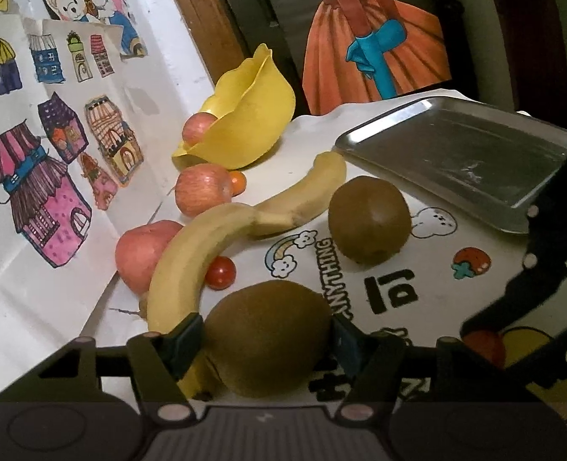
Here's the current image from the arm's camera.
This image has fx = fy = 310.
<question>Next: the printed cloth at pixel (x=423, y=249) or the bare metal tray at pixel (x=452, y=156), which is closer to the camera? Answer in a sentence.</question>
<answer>In this photo, of the printed cloth at pixel (x=423, y=249) and the bare metal tray at pixel (x=452, y=156), the one closer to the camera is the printed cloth.</answer>
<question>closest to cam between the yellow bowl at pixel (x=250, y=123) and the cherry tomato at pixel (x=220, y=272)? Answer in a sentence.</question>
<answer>Between the yellow bowl at pixel (x=250, y=123) and the cherry tomato at pixel (x=220, y=272), the one closer to the camera is the cherry tomato.</answer>
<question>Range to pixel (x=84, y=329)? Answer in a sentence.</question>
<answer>From the viewpoint of this photo, pixel (x=84, y=329) is 182 millimetres away.</answer>
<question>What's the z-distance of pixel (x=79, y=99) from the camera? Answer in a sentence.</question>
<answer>In this image, the depth of pixel (x=79, y=99) is roughly 246 millimetres.</answer>
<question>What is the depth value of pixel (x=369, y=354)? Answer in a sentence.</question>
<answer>From where the picture was taken, pixel (x=369, y=354) is about 97 millimetres away.</answer>
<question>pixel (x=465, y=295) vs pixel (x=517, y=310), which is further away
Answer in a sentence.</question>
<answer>Given pixel (x=465, y=295) and pixel (x=517, y=310), the farther one from the lens is pixel (x=465, y=295).</answer>
